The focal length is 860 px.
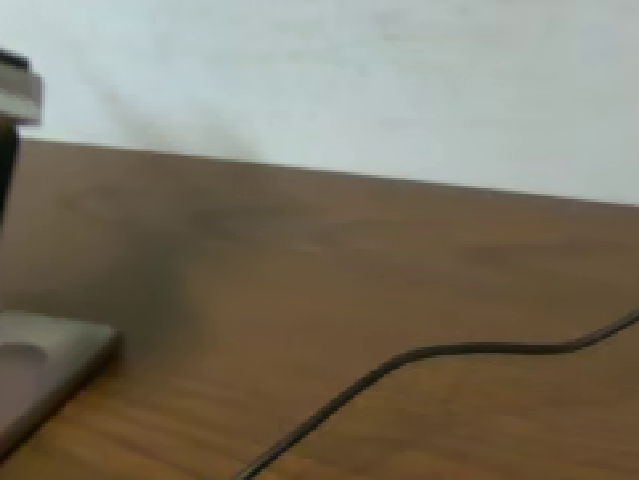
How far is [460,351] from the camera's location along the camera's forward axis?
433mm

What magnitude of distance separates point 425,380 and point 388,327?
0.170 feet

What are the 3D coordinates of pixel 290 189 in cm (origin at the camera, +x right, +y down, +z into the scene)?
(-2.0, -3.6, 63.5)

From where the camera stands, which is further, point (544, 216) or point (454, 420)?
point (544, 216)

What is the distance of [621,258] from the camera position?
0.517 m

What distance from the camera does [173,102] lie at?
0.693 m

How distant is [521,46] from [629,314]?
0.681 feet

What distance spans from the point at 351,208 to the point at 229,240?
9.0 cm

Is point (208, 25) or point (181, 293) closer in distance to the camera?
point (181, 293)

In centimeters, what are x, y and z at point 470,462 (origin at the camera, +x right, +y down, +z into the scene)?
(6.5, 9.5, 35.7)

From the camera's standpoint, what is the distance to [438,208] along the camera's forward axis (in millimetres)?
595

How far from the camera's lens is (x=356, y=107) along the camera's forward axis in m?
0.637

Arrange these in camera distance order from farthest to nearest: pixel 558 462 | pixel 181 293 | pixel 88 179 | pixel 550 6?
pixel 88 179 > pixel 550 6 > pixel 181 293 > pixel 558 462

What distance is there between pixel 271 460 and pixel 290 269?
0.574ft

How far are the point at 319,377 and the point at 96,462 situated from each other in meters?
0.110

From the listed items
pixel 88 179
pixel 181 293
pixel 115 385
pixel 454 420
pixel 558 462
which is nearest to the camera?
pixel 558 462

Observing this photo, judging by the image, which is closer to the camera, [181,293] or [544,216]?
[181,293]

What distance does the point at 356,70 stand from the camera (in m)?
0.624

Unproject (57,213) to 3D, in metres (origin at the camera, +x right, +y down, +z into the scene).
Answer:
(-0.179, -0.017, 0.612)

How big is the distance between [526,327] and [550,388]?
0.056m

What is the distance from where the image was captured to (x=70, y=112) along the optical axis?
2.416 ft

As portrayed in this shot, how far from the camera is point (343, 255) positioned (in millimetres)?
534

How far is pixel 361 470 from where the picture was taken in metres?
0.358
